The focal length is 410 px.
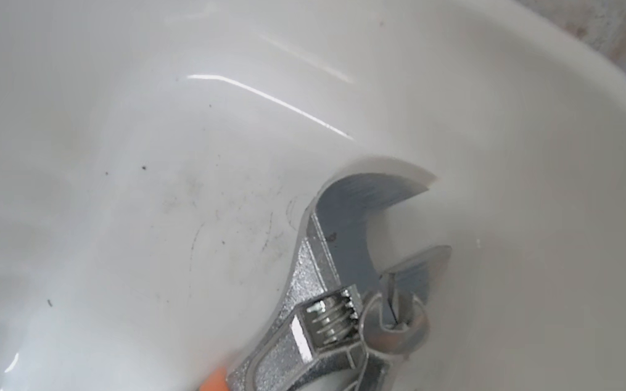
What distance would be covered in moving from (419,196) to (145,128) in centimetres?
9.1

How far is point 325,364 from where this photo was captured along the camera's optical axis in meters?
0.124

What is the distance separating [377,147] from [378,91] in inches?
0.69

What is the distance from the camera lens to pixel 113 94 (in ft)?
0.434

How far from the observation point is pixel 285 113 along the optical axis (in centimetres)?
14.0

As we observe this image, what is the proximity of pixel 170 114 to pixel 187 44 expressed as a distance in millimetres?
21

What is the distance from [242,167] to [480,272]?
87 mm

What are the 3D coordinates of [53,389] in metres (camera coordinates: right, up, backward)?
(-0.083, -0.058, -0.128)

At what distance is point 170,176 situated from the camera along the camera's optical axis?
0.445ft

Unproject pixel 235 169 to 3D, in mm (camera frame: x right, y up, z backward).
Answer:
(-25, 7, -137)

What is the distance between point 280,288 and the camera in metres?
0.134

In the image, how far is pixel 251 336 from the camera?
13.4cm

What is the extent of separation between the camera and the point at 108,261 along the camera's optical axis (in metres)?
0.133

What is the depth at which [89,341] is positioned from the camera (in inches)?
5.13

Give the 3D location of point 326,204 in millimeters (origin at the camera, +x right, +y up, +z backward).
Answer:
(4, -3, -126)

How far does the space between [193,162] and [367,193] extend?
2.23 inches

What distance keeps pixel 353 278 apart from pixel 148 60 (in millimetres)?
89

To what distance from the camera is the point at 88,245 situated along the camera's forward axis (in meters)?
0.133
